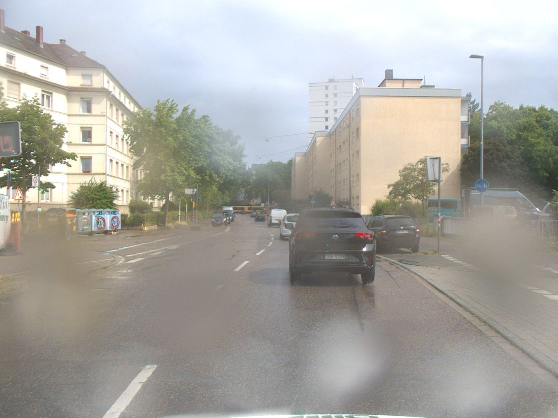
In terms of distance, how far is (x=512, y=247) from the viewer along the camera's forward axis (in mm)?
21432

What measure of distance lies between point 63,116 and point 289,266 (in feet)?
181

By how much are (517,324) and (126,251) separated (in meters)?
17.6

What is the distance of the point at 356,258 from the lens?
10917mm

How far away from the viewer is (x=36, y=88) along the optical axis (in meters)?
56.7

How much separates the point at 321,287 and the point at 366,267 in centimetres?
95

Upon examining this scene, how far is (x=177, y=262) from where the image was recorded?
17.2 metres

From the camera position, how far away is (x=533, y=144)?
221 feet

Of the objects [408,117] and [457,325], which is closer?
[457,325]

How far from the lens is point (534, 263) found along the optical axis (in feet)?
53.0

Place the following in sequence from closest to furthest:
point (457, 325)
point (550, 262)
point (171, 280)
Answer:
point (457, 325) < point (171, 280) < point (550, 262)

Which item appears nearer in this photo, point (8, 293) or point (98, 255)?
point (8, 293)

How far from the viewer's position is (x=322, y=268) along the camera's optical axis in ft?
35.9

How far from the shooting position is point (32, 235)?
115 feet

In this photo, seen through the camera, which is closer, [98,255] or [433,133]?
[98,255]

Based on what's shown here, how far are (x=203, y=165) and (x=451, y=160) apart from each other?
109ft

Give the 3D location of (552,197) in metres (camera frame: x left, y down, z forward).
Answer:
(-11.02, -0.43, 22.30)

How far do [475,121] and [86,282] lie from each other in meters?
70.0

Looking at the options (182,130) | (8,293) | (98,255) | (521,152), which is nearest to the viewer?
(8,293)

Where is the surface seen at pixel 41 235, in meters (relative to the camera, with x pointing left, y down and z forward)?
(14.78, 1.60, 35.94)

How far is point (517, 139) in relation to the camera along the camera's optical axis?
231 ft

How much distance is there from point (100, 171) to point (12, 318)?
55265 millimetres

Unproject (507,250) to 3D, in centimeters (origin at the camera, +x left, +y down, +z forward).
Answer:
(-830, 145, 2021)
